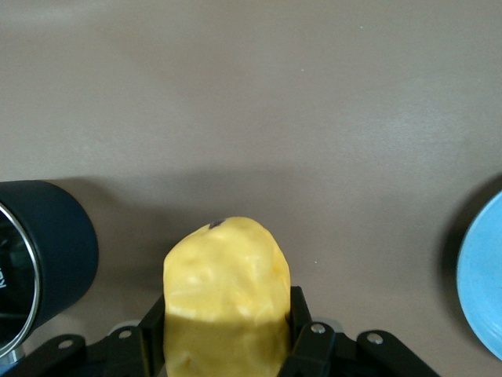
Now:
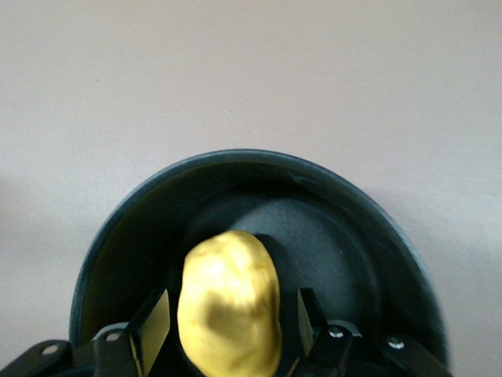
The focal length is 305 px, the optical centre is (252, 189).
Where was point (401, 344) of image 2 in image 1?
on the gripper
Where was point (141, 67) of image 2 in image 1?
out of view
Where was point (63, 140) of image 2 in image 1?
out of view
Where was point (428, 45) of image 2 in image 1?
[100, 75]
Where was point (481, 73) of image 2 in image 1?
[129, 93]
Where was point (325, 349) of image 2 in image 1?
on the gripper
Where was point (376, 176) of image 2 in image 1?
[82, 166]
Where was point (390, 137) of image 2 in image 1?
[86, 140]
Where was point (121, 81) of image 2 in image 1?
out of view
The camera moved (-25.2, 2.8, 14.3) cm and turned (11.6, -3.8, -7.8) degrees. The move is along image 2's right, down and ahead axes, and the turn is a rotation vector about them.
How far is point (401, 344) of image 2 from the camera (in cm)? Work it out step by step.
Same point in image 1: it moves with the camera, so can't triangulate
Depth: about 10.0 cm
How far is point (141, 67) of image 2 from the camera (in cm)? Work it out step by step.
Same point in image 1: out of view, so can't triangulate
Depth: about 26.1 cm
